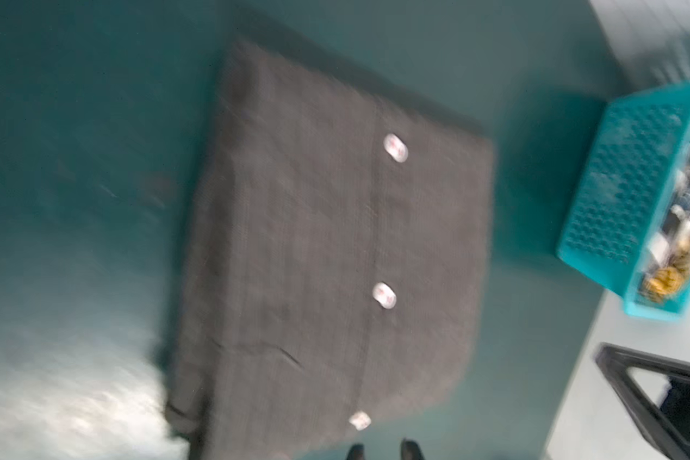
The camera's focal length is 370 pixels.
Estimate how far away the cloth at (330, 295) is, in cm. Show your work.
True size ≈ 20.1 cm
Opposite edges: (310, 448), (358, 90)
Size in pixels = √((358 − 310)² + (448 − 90)²) = 361 px
Depth = focal length × true size / size in pixels = 370 × 20.1 / 361 = 20.6 cm
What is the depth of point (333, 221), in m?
0.202
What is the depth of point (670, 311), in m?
0.573
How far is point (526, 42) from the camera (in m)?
0.316
